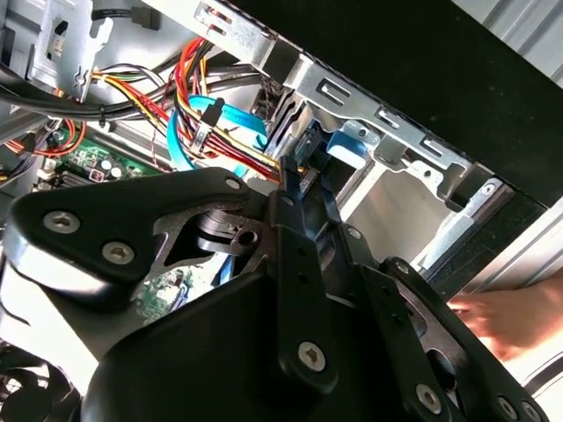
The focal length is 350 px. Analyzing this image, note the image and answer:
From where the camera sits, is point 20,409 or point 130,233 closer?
point 130,233

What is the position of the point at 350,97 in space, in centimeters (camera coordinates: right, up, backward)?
(2.5, 4.0, -12.4)

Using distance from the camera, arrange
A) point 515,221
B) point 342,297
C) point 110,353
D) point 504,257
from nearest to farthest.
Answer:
point 110,353, point 342,297, point 515,221, point 504,257

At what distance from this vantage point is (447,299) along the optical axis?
6.59 inches

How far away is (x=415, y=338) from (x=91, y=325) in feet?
0.233

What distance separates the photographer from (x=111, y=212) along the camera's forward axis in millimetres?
78

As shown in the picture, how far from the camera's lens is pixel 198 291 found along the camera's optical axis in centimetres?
37.0

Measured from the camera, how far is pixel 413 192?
217 mm

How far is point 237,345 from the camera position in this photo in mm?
70

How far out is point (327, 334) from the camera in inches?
2.83

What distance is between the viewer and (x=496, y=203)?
0.474 feet

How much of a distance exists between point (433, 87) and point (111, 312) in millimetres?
117

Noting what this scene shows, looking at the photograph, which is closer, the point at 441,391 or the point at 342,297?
the point at 441,391

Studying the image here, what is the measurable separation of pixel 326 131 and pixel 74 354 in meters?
0.116

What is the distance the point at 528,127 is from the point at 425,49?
0.051 m

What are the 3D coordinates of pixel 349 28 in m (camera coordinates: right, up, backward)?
(0.022, 0.057, -0.109)

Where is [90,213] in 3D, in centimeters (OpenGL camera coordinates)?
(-4.1, -0.1, -7.5)

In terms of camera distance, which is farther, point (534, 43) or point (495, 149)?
point (534, 43)

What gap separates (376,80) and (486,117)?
0.142 ft

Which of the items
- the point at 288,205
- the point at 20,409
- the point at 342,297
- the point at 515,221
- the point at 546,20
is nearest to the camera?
the point at 342,297

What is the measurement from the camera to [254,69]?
0.690ft

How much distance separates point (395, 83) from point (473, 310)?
0.349m

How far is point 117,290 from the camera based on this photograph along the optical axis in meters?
0.067
